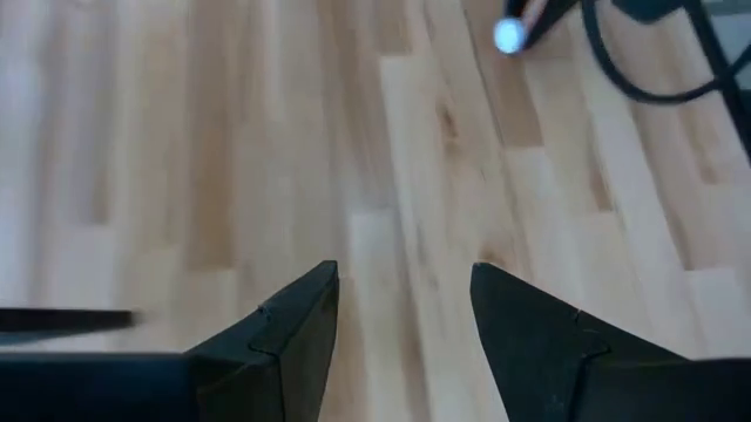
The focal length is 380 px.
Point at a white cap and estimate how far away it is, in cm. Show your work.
Position in the image: (509, 34)
Opposite edges: (494, 35), (525, 35)
Size in the image = 525 − 494 = 31 px
Physical size ≈ 2.5 cm
Distance from the camera = focal length × physical size / size in the image = 380 × 2.5 / 31 = 30.6 cm
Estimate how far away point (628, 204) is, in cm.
31.0
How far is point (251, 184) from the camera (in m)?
0.29
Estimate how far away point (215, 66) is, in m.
0.32
